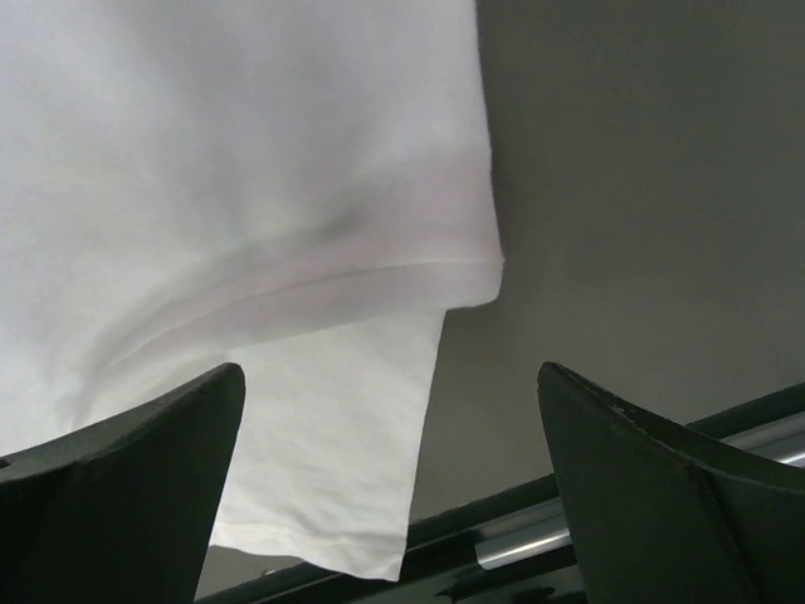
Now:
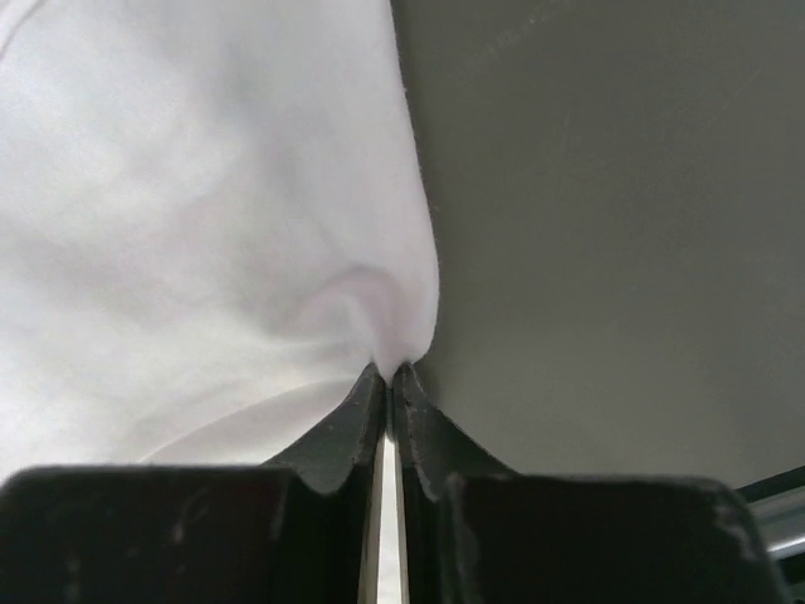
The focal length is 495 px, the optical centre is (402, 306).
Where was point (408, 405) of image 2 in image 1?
on the gripper
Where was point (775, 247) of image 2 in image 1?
[778, 168]
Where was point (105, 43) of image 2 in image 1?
out of view
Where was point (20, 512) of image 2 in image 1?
on the gripper
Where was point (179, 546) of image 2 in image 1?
on the gripper
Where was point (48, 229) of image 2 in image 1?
[99, 93]
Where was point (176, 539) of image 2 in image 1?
on the gripper
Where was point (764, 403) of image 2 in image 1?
[752, 325]
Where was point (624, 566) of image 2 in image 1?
on the gripper
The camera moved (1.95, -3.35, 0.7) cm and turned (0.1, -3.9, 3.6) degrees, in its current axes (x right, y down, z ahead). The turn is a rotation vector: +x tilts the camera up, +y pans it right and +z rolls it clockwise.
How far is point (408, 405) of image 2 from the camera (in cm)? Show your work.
Same point in image 1: it moves with the camera, so can't triangulate
Depth ≈ 10.7 cm
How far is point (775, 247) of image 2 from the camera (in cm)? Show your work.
Same point in image 1: (778, 168)
Lens distortion: small
Corrected for the turn = (778, 168) rotated by (-0.1, 3.9, -3.6) degrees = (824, 135)
Disparity in y = 135 − 247 = -112 px
Pixels from centre = 135 − 306 = -171 px
Depth = (focal length × move down − pixels from centre × move ahead) / disparity = (495 × (-3.35) − (-171) × 0.7) / (-112) = (-1658.25 − (-119.7)) / (-112) = -1538.55 / (-112) = 13.7 cm
